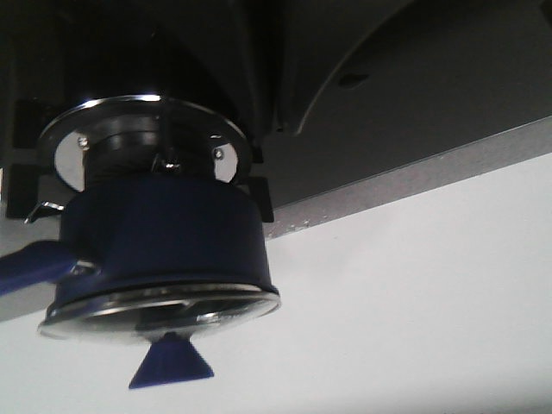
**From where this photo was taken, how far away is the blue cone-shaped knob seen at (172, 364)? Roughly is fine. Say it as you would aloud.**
twenty-nine centimetres

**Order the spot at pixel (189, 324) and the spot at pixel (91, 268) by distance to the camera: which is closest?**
the spot at pixel (91, 268)

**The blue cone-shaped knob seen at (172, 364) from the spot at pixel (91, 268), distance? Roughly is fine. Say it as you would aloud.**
nine centimetres

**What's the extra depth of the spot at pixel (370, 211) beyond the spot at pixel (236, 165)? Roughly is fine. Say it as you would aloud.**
seventeen centimetres

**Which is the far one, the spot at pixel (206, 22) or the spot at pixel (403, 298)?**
the spot at pixel (403, 298)

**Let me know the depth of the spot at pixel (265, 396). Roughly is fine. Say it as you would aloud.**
fifty-five centimetres

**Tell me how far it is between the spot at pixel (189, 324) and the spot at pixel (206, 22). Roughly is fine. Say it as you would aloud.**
twenty-six centimetres

